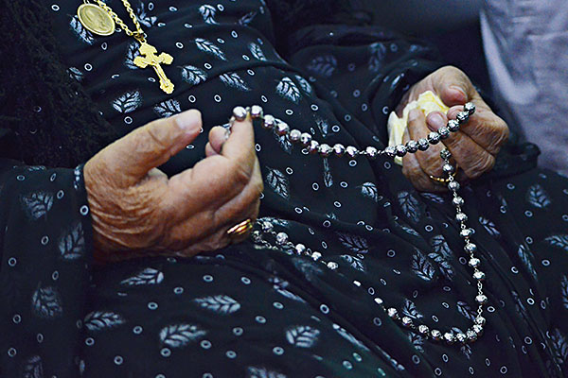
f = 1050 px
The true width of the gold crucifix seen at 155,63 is 21 millimetres.
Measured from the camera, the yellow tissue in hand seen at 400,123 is 753 millimetres away.
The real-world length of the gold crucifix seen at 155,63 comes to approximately 38 millimetres.
